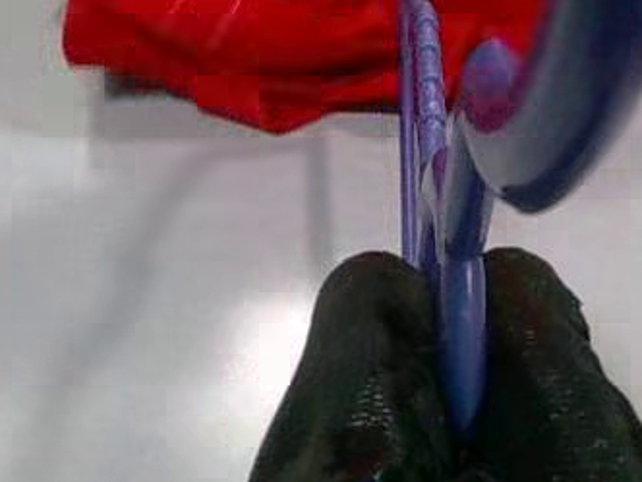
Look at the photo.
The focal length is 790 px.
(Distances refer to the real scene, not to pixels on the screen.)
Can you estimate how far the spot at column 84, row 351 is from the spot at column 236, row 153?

84 millimeters.

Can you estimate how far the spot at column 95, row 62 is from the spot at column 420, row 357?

225 millimeters.

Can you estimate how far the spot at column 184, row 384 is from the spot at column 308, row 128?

103 millimeters.

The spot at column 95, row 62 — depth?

268 millimeters.

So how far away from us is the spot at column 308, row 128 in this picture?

270 millimeters.

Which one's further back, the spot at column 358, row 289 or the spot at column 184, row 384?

The spot at column 184, row 384.

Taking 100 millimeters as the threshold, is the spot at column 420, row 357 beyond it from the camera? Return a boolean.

False

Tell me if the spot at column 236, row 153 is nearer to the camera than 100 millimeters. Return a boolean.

False

